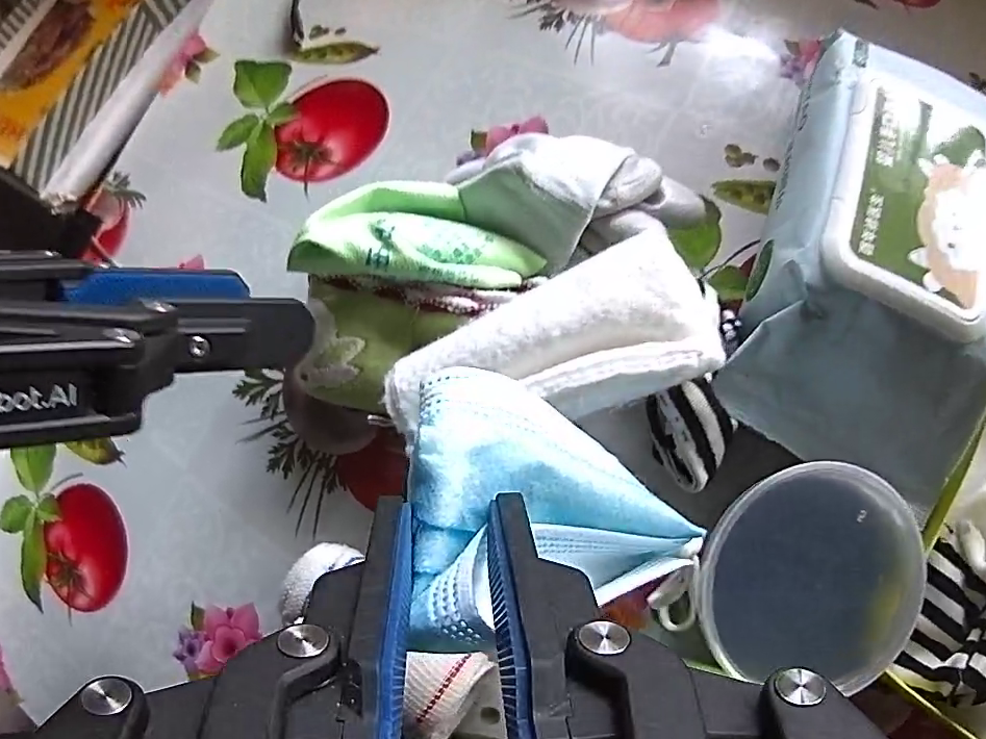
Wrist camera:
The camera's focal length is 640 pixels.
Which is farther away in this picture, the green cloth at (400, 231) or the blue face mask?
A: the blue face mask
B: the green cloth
B
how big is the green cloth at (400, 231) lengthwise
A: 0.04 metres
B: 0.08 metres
B
